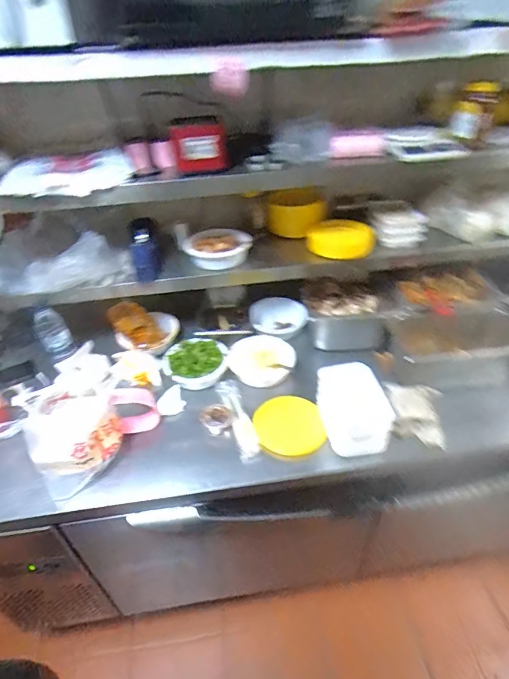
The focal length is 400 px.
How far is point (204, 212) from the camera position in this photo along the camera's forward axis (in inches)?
44.41

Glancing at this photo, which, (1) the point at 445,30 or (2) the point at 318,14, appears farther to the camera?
(1) the point at 445,30

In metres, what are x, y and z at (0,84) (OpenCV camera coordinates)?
(-0.507, -0.508, 0.806)

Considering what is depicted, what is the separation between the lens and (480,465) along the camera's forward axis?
36.49 inches

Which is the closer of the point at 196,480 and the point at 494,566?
the point at 196,480

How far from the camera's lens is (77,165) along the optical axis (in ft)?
3.42

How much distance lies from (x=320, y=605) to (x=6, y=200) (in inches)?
58.56

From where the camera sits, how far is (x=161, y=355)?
117.9 centimetres

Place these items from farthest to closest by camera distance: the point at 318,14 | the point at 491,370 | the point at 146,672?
the point at 146,672 → the point at 491,370 → the point at 318,14

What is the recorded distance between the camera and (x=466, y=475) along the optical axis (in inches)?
36.95

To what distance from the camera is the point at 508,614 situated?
130.6cm

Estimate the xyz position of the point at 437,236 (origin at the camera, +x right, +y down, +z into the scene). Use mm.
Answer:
(568, -322, 1257)

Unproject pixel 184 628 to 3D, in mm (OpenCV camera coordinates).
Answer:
(-234, 963, 1346)

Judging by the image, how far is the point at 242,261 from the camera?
1123 millimetres

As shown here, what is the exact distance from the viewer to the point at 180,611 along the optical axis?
1383mm

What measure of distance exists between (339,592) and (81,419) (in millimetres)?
1051

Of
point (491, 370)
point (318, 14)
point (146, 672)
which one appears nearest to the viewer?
point (318, 14)

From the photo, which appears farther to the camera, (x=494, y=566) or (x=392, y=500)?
(x=494, y=566)

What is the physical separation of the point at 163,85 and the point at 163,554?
1.17 metres

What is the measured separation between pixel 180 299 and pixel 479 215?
882 millimetres

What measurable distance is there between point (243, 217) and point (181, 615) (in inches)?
52.37

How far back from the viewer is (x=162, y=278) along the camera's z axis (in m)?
1.10

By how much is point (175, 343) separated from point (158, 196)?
0.41 m
